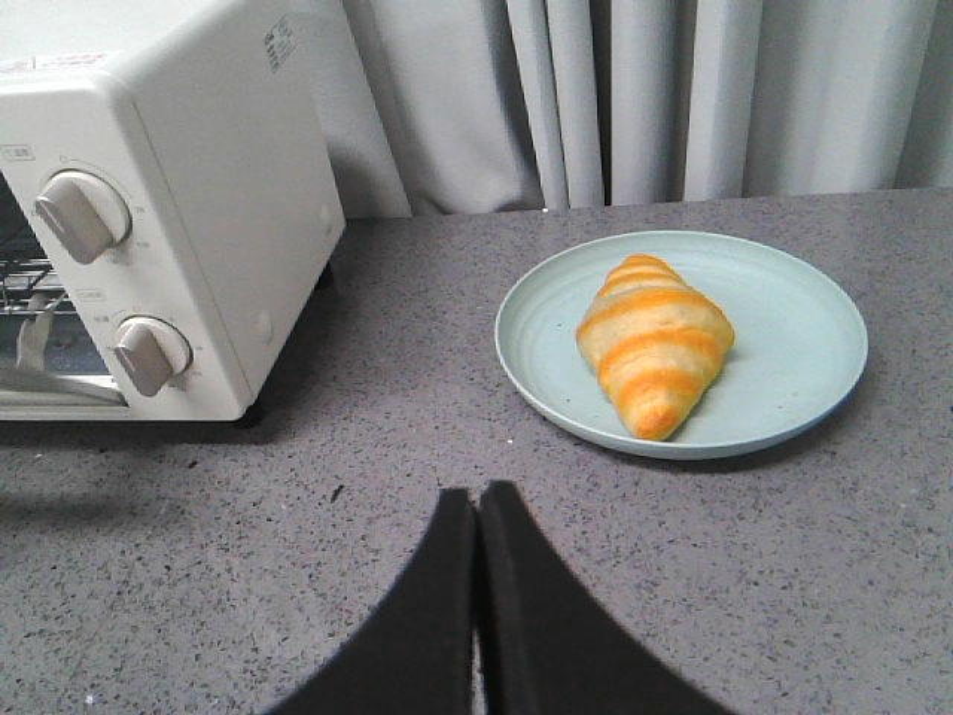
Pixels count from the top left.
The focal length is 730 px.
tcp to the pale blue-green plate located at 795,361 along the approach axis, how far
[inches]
10.8 inches
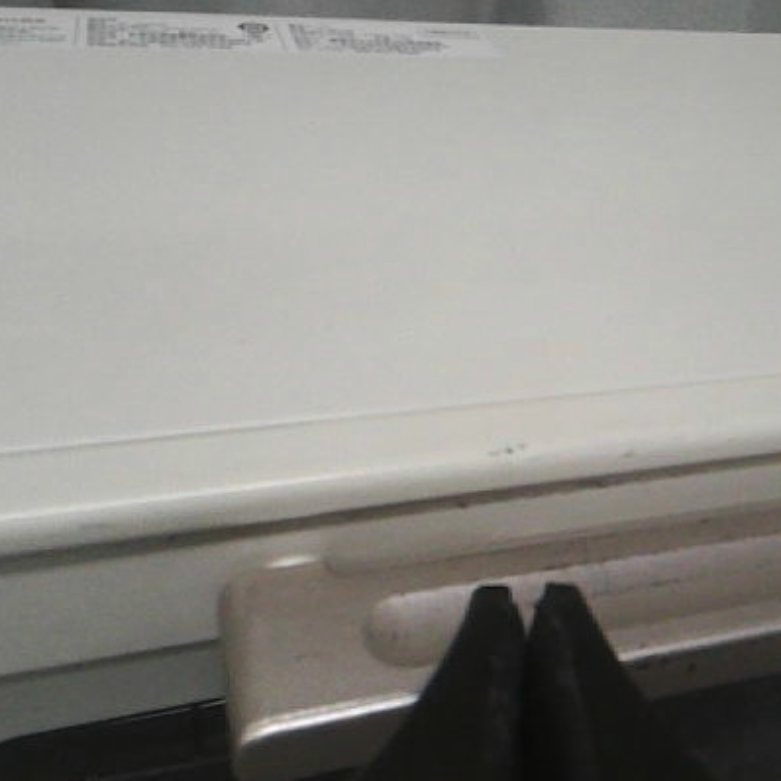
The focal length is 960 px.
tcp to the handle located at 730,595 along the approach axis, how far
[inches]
1.1 inches
